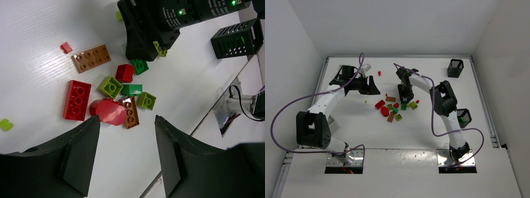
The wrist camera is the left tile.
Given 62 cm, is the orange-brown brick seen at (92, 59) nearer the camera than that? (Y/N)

Y

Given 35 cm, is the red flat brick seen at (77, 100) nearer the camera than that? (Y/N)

Y

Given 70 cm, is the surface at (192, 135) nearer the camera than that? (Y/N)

Y

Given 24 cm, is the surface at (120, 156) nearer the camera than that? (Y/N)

N

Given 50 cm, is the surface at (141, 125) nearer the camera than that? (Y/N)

Y

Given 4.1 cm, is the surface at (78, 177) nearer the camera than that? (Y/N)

N

